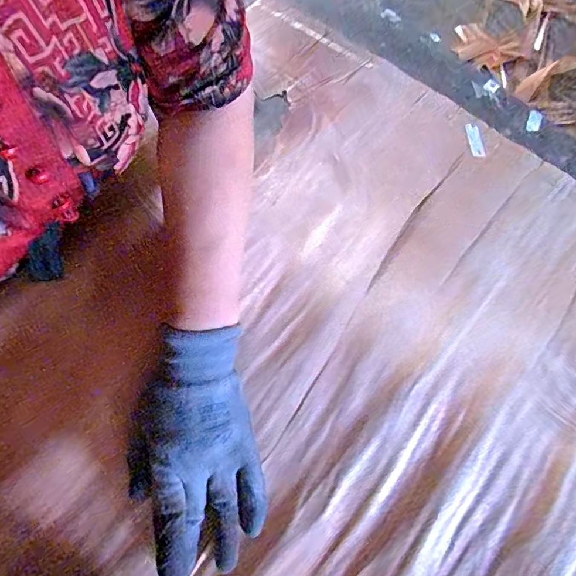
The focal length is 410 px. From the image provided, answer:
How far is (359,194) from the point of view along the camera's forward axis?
0.413 meters

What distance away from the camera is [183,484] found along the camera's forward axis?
0.940 ft

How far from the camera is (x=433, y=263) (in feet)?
1.284

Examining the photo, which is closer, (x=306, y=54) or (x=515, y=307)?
(x=515, y=307)

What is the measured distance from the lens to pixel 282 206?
1.303ft

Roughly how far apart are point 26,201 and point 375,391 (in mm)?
285

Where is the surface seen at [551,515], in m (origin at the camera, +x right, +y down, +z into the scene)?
(0.204, 0.177, 0.320)

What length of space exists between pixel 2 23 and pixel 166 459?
26.0 cm

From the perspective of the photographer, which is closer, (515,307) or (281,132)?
(515,307)

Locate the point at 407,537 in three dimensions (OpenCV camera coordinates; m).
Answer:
(0.091, 0.189, 0.311)

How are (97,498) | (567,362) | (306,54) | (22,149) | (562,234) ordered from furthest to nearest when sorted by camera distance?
(306,54), (562,234), (567,362), (97,498), (22,149)

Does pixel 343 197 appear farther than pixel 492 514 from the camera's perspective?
Yes

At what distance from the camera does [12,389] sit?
341mm

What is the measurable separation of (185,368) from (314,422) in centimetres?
11.8

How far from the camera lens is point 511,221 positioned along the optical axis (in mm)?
407

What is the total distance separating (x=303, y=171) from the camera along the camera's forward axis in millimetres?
414

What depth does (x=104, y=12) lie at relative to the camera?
0.678ft

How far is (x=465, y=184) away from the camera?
41.8cm

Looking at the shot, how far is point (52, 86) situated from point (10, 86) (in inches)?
0.85

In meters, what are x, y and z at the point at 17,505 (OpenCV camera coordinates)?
(-0.200, 0.161, 0.300)

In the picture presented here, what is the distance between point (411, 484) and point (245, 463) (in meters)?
0.131

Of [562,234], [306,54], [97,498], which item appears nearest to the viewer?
[97,498]

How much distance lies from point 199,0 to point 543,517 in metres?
0.433
